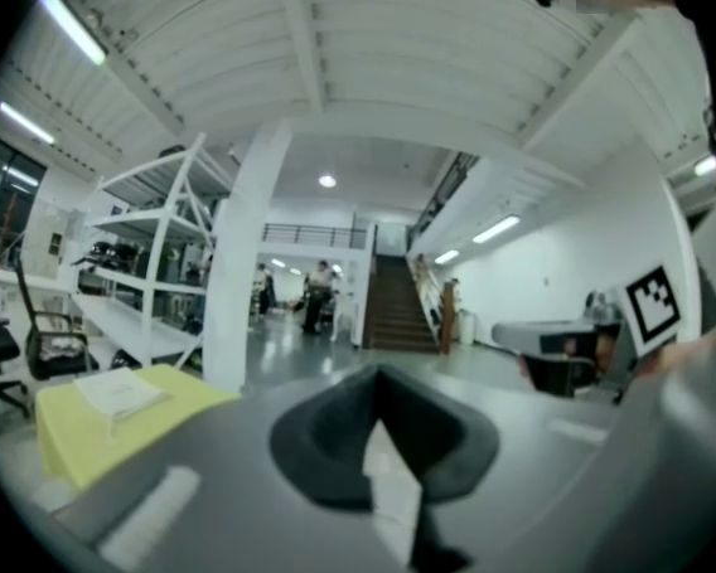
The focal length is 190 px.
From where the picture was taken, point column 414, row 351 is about 10.0 feet away.
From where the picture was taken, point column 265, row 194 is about 4.6 feet away.
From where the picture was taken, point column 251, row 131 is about 4.8 feet away.
